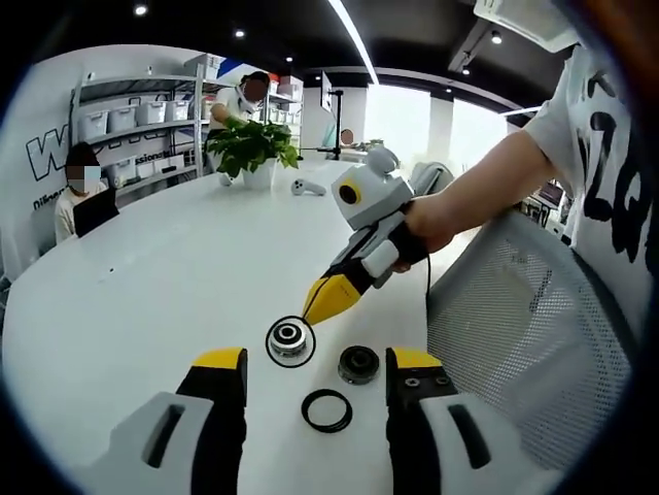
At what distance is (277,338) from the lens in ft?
0.713

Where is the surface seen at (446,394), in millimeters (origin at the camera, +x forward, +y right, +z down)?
(61, 46, 55)

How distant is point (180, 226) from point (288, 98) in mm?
4024

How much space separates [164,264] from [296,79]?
16.199 feet

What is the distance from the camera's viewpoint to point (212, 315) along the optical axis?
25.8cm

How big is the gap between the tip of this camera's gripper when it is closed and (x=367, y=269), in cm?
8.2

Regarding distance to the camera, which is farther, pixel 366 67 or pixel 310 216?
pixel 366 67

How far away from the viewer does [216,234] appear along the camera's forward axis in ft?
1.520

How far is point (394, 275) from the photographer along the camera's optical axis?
1.198 ft

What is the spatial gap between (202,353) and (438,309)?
331 mm

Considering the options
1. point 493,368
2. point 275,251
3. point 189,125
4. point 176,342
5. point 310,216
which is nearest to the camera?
point 493,368

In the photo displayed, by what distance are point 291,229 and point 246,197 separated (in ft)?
1.075

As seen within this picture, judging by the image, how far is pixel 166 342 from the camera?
0.202 meters

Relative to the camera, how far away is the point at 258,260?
381 mm

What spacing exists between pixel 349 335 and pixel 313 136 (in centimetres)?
543.3

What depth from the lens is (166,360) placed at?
0.182 meters

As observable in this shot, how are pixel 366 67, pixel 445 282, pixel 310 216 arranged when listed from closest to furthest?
pixel 445 282
pixel 310 216
pixel 366 67

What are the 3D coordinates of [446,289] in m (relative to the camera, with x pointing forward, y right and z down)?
(0.301, 0.189, 0.059)

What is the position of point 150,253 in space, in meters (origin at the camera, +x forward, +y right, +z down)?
(0.373, -0.390, 0.004)

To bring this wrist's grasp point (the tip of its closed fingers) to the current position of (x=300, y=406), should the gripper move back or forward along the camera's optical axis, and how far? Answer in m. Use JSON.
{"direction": "forward", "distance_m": 0.052}

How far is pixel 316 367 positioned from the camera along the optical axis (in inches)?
8.25

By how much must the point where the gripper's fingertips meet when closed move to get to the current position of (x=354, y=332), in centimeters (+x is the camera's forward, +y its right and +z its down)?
(14.0, 3.2, 4.2)

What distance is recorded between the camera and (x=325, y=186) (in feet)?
2.974

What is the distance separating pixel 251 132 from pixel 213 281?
634mm

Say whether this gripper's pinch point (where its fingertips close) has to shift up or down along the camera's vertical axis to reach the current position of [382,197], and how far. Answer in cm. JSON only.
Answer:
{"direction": "up", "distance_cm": 11.1}

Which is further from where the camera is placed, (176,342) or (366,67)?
(366,67)

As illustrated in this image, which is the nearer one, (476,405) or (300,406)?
(476,405)
